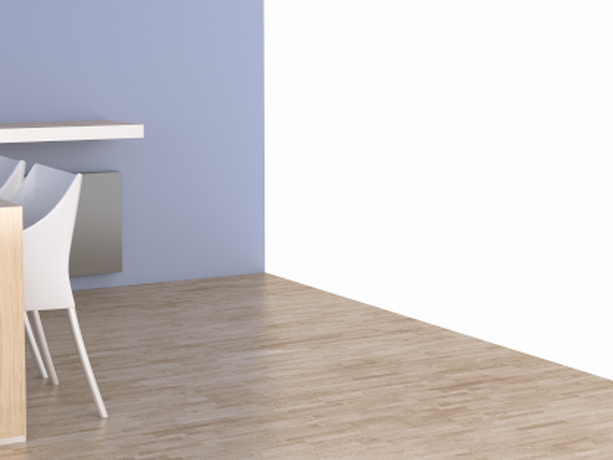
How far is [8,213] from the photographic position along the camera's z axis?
386 centimetres

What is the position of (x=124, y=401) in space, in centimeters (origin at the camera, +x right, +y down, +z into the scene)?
(-62, 58, 442)

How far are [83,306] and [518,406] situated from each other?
7.98 feet

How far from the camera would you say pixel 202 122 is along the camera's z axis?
6.72 meters

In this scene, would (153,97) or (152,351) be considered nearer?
(152,351)

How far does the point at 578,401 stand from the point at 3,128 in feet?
9.21

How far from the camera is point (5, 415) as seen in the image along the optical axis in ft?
12.9

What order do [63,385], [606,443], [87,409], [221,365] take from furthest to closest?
1. [221,365]
2. [63,385]
3. [87,409]
4. [606,443]

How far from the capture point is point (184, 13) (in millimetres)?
6594

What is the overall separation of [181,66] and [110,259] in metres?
1.04

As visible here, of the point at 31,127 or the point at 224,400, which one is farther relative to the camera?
the point at 31,127

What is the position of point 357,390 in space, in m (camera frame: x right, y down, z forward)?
(0.18, 0.56, 4.58)

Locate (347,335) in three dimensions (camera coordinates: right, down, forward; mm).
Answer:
(170, 437, 5449)

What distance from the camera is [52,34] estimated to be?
20.5ft

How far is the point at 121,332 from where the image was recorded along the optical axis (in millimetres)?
5498

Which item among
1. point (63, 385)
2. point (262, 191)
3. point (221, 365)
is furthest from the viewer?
point (262, 191)

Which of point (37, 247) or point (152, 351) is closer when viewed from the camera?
point (37, 247)

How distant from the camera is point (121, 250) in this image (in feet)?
21.3

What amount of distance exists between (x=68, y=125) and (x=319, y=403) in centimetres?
221

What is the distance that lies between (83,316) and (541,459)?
8.63 ft

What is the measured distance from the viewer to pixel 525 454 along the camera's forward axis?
3864 millimetres

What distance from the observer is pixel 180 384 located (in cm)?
466

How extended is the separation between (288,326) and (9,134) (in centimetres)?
150
